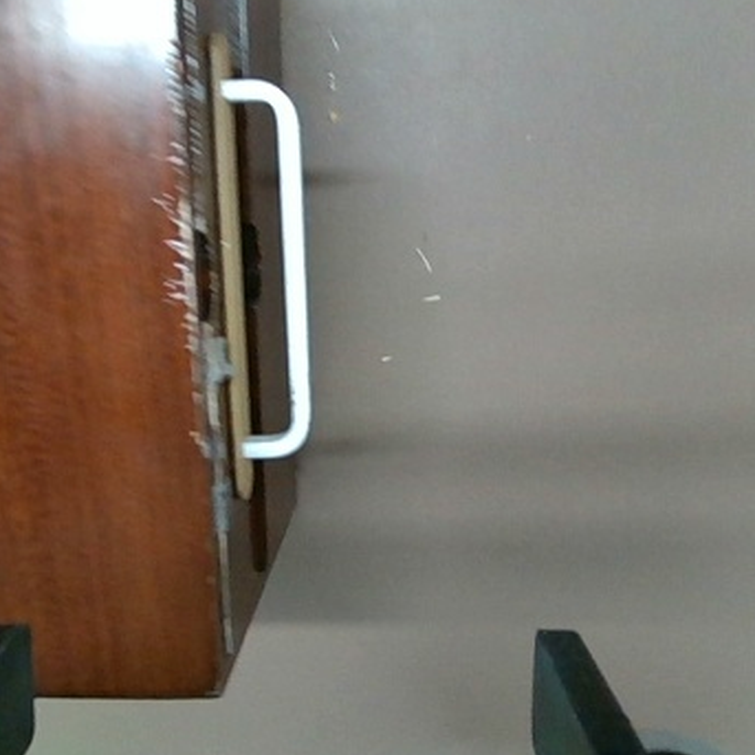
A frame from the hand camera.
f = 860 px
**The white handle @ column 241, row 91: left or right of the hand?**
left

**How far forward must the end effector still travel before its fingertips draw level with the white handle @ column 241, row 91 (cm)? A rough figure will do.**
21

